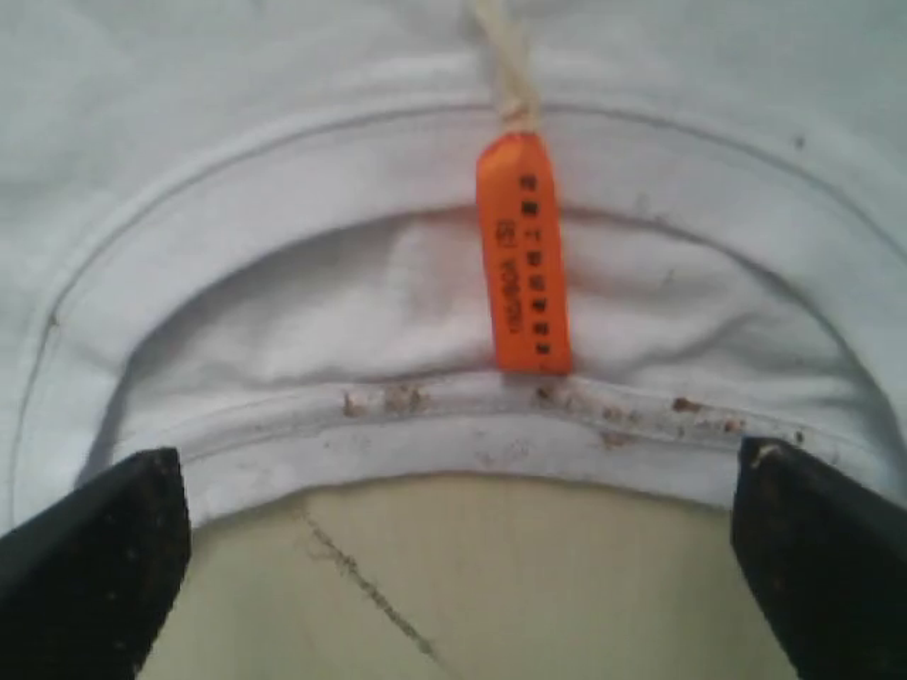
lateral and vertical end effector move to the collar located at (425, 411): 7 millimetres to the left, 2 millimetres up
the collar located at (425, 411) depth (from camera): 142 millimetres
